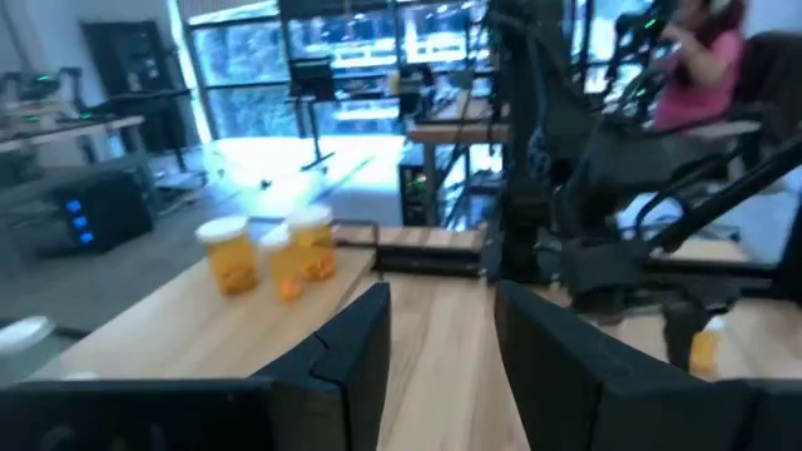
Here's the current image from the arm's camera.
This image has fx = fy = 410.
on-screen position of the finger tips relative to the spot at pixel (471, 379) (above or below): above
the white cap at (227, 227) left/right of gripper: left
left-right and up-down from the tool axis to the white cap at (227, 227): 17.7 cm left, 7.2 cm down
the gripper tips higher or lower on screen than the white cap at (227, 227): lower
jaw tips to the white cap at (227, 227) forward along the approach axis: 26.0 cm
